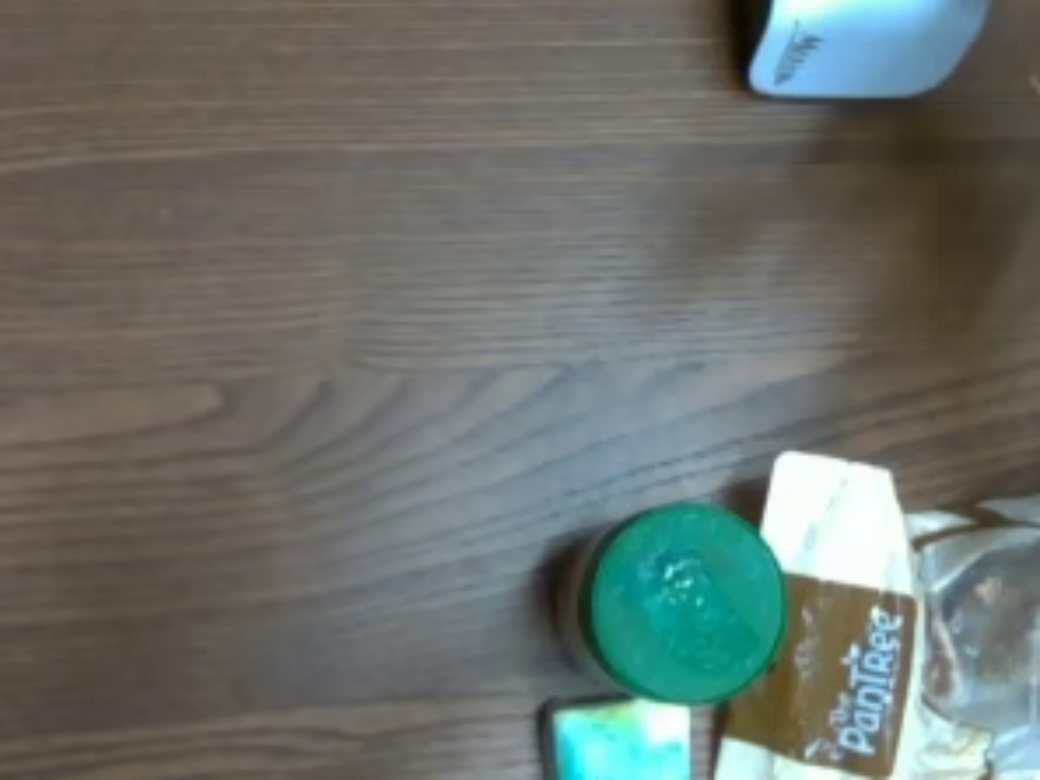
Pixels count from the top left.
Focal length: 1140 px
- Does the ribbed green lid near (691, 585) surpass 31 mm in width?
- yes
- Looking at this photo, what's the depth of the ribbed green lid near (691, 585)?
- about 0.369 m
